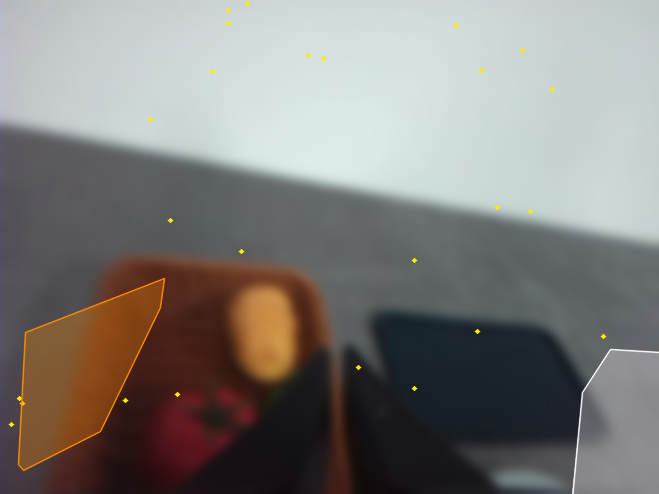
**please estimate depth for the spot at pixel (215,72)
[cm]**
60.9 cm

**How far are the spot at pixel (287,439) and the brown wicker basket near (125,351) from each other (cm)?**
35.6 cm

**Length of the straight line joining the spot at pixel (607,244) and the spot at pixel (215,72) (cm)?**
79.7 cm

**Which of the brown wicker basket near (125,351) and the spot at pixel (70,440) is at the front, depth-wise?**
The spot at pixel (70,440)

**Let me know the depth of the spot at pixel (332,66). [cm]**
62.9 cm

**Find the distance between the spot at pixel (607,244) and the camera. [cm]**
93.4 cm

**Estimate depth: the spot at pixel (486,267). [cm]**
72.7 cm

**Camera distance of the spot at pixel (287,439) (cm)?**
7.9 cm

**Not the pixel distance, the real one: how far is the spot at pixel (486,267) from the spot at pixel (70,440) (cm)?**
59.6 cm

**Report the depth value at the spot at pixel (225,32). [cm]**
57.8 cm

